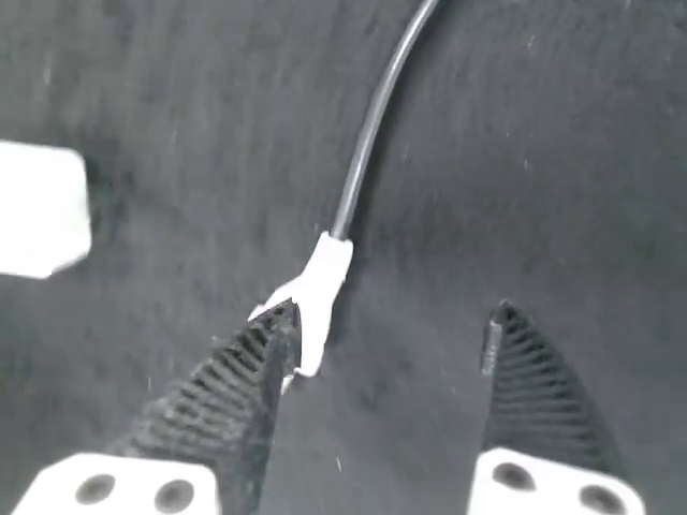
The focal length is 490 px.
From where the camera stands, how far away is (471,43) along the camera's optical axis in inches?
4.77

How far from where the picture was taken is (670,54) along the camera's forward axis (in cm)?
12.0

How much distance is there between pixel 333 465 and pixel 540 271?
9.2cm

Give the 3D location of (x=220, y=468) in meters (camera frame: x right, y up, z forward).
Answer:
(-0.019, -0.035, 0.078)

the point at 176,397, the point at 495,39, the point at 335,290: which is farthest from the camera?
the point at 335,290

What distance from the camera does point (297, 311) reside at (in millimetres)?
119

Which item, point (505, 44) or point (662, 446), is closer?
point (505, 44)

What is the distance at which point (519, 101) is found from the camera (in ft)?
0.41

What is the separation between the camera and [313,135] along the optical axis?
0.13m

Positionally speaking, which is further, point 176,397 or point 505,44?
point 505,44

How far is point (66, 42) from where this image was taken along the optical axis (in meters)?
0.13

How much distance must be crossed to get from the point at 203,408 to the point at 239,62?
3.34 inches

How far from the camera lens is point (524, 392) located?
91mm

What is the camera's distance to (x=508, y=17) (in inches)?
4.68

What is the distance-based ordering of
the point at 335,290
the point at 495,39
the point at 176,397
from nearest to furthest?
the point at 176,397 < the point at 495,39 < the point at 335,290

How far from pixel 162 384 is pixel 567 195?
13.4cm

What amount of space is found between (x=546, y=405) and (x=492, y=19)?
0.09 m

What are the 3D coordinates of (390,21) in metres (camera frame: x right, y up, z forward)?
(0.013, 0.056, 0.120)

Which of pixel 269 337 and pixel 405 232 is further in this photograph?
pixel 405 232

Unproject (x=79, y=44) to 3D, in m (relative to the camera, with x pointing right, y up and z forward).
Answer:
(-0.066, 0.053, 0.126)

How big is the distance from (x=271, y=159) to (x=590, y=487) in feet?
0.33

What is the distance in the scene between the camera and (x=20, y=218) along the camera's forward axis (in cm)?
11.9

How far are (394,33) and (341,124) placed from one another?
0.083 ft
